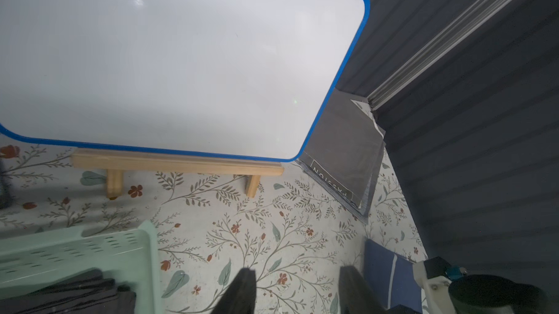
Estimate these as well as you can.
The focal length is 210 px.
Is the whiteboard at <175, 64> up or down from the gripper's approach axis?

Up.

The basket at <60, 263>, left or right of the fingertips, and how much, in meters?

Left by 0.255 meters.

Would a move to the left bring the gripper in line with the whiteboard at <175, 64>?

Yes.

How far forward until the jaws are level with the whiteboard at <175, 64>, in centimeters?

13.9 centimeters.

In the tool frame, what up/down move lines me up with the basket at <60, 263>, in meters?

Down by 0.107 meters.

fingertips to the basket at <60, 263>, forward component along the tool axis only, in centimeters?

9.0 centimeters.

